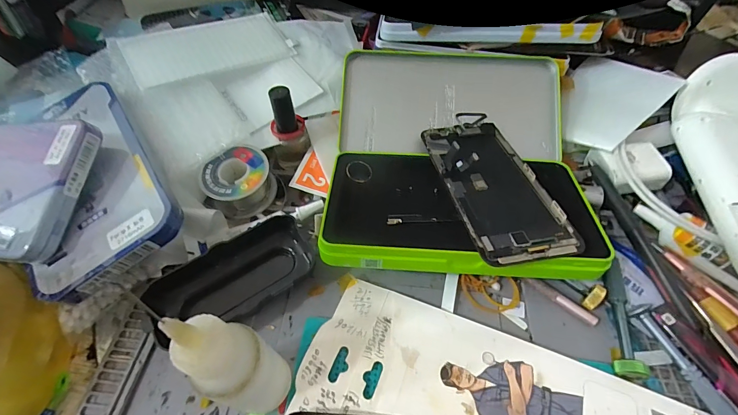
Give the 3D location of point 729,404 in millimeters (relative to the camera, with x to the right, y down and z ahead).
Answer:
(209, 114, 202)

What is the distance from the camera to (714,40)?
35.5 cm

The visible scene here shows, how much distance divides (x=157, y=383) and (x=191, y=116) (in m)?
0.20

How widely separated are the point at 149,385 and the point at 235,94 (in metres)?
0.24

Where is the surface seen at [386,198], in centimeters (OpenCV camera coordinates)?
(1.3, -0.7, 26.4)

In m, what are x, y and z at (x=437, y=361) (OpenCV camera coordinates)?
(0.043, 0.097, 0.219)

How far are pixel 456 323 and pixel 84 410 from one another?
0.776 feet

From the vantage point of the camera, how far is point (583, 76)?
33.3 cm

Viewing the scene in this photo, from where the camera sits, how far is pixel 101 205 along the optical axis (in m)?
0.24

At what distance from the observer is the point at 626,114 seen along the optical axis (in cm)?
29.7

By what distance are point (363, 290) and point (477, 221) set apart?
92mm

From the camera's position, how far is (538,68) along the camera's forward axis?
316 millimetres

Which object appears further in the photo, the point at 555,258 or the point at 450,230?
the point at 450,230

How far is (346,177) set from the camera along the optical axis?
275mm

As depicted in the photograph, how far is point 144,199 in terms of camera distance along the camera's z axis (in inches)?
9.21

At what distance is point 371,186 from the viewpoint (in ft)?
0.89

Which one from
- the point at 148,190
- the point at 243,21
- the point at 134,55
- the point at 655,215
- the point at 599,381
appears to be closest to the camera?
the point at 599,381

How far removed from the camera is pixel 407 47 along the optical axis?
1.042ft

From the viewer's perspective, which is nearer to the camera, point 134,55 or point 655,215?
point 655,215

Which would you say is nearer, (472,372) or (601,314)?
(472,372)

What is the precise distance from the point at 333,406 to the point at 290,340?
2.08 inches

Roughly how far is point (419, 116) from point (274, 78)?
0.14 m

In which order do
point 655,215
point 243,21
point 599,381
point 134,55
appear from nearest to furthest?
point 599,381 < point 655,215 < point 134,55 < point 243,21
